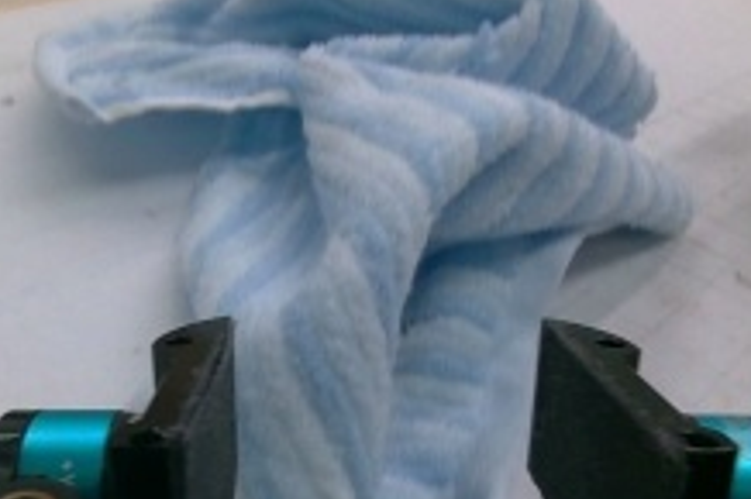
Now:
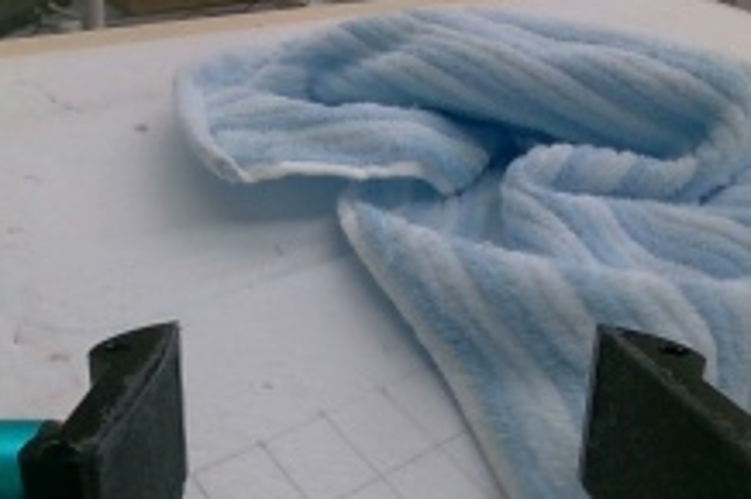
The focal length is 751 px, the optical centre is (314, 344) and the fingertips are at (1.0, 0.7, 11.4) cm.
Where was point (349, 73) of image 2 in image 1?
[215, 22]
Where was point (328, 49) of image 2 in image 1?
[191, 2]
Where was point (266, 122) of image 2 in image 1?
[127, 64]
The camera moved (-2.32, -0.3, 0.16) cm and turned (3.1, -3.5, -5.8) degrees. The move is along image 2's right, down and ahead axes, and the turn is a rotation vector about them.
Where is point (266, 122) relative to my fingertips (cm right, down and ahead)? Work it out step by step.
Match in image 1: (127, 64)
Lens distortion: small
With the camera's turn undone = (127, 64) rotated by (-3.1, 3.5, 5.8) degrees = (204, 98)
Shift in x = 204 - 266 = -62 px
Pixels from centre = 204 - 314 = -110 px
Depth = (focal length * move right - pixels from centre * move ahead) / shift = (751 * (-2.32) - (-110) * 0.16) / (-62) = (-1742.32 - (-17.6)) / (-62) = -1724.72 / (-62) = 27.8 cm
Right of the camera = (x - centre x) * depth / focal length = (266 - 314) * 27.8 / 751 = -1.8 cm
Down from the camera = (y - centre y) * depth / focal length = (122 - 344) * 27.8 / 751 = -8.2 cm
Offset = (right, down, depth) - fingertips = (-1.8, -8.2, 27.8) - (1.0, 0.7, 11.4) = (-2.8, -8.9, 16.4) cm
Between the fingers? no
